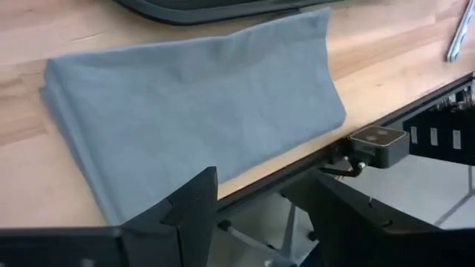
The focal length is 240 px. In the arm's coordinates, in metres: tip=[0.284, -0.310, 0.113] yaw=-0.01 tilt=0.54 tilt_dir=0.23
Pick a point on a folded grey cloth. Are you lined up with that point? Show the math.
Folded grey cloth: at (193, 111)
Where the gripper would land: (183, 132)
Error right in the image ≈ 0.010 m
Error up in the image ≈ 0.018 m
Image right, in the arm's axes = (cos(yaw), sin(yaw)) = (cos(-0.01), sin(-0.01)) = (1.000, -0.010)
Image up, in the arm's axes = (-sin(yaw), cos(yaw)) = (0.010, 1.000)
Move = error right * image right + error up * image up = 0.010 * (1.000, -0.010) + 0.018 * (0.010, 1.000) = (0.010, 0.018) m
Target = tip + move = (0.284, -0.310) + (0.010, 0.018) = (0.294, -0.292) m
Length of the move = sqrt(0.010^2 + 0.018^2) = 0.021 m
Lined up (within 0.02 m)? 0.021 >= 0.02, so no
